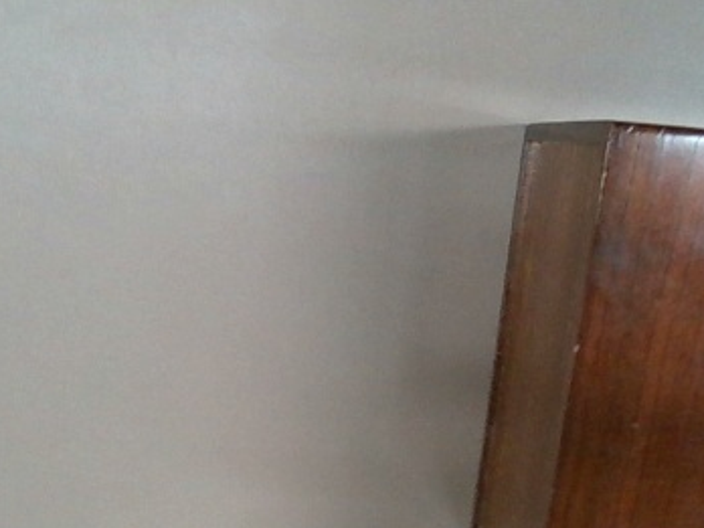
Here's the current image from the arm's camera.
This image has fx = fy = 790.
Of the surface at (x=209, y=421) and the surface at (x=537, y=156), the more remote from the camera is the surface at (x=209, y=421).
Measured from the camera, the surface at (x=102, y=96) is 59.3 centimetres away.
Seen from the camera, the surface at (x=92, y=284) lies at a depth of 61.5 centimetres.
